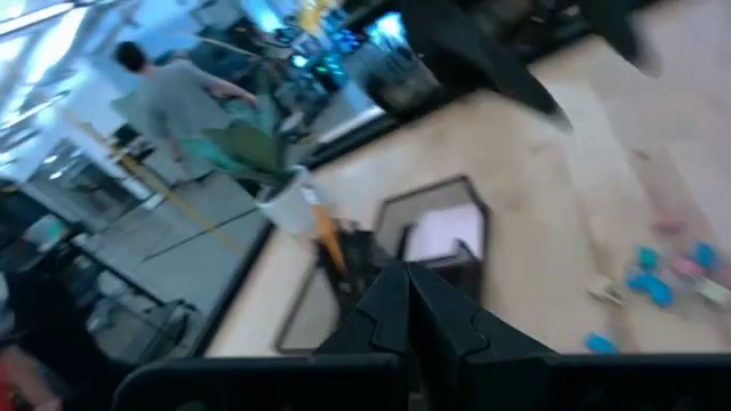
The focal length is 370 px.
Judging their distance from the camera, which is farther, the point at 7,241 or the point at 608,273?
the point at 7,241

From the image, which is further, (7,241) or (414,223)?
(7,241)

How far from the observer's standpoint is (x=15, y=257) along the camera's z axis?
2.147 m

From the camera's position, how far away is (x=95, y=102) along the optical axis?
4470 millimetres

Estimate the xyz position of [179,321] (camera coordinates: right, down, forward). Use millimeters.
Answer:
(-1361, 808, 2647)

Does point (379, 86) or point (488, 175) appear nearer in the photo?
point (379, 86)

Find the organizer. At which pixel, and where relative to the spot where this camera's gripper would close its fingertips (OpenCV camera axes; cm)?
(428,233), offset (5.0, 0.5, 26.2)

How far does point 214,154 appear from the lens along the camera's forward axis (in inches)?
21.79

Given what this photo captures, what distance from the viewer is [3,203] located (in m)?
2.098

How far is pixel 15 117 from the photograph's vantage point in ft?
13.033

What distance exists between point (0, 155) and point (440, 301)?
5.449 metres

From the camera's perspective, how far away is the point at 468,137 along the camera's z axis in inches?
19.74

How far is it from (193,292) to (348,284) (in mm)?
3068

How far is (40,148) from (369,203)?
200.09 inches

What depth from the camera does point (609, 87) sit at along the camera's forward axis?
398 mm

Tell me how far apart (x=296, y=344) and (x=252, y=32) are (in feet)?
15.941

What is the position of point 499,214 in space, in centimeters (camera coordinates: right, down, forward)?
(12.8, 0.5, 36.2)

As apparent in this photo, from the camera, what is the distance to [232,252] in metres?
3.080
